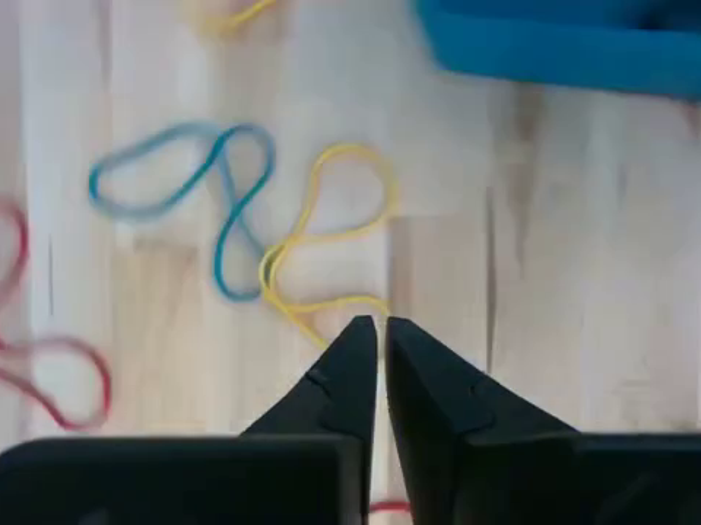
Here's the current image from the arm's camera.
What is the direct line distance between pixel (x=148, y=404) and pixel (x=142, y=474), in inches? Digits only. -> 8.3
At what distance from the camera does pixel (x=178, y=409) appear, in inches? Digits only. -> 8.7
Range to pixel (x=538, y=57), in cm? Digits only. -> 18.9
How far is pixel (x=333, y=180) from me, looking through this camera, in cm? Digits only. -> 21.1
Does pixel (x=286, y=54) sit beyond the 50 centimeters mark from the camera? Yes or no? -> no
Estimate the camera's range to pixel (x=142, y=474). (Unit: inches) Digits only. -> 1.4
